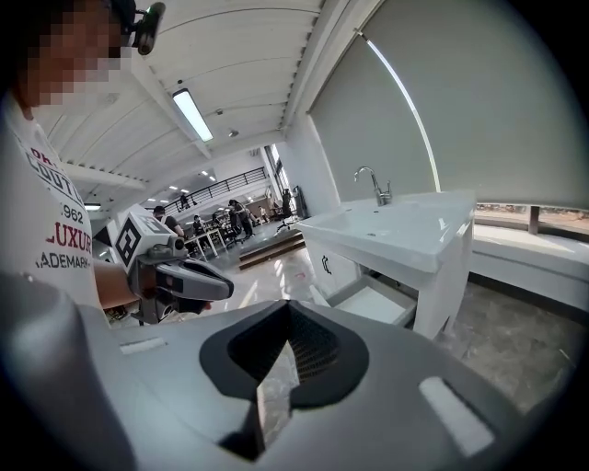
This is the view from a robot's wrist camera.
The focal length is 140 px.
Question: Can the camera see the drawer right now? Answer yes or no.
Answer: Yes.

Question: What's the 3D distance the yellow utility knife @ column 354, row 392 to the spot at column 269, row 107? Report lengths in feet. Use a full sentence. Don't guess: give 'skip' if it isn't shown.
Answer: skip

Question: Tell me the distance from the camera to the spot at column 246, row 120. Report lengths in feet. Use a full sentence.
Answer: From the lens, the spot at column 246, row 120 is about 8 ft away.

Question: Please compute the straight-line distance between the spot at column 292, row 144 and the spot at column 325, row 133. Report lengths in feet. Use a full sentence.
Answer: Between the spot at column 292, row 144 and the spot at column 325, row 133, the distance is 4 ft.

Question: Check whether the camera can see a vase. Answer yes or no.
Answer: No.

